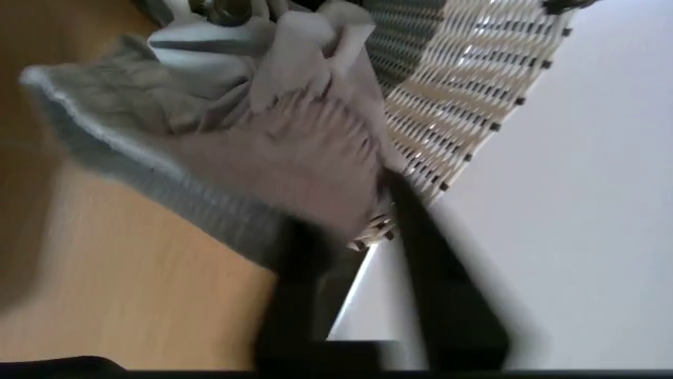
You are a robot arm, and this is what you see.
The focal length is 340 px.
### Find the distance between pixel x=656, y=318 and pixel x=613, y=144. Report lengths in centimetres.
I get 25.7 cm.

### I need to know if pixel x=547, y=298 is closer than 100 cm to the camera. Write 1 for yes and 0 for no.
1

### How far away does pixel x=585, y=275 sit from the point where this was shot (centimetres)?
The camera is 52.7 cm from pixel x=585, y=275.

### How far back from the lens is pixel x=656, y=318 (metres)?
Approximately 0.461 m.

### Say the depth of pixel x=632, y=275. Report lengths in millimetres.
491 mm.

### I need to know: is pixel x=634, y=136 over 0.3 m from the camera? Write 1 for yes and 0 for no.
1

